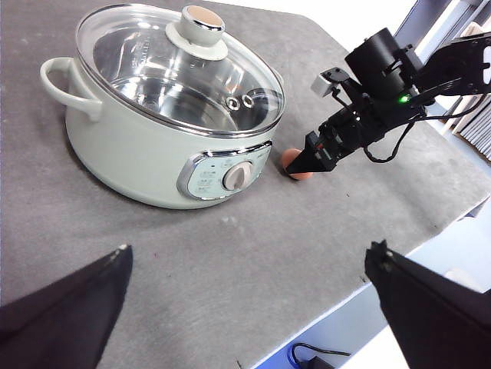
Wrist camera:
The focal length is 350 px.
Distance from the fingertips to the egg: 0.43 m.
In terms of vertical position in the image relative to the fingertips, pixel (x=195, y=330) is further down.
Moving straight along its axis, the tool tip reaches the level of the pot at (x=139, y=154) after 0.22 m.
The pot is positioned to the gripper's left.
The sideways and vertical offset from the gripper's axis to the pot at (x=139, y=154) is 0.11 m left and 0.02 m down.
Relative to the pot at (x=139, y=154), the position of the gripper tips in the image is lower.
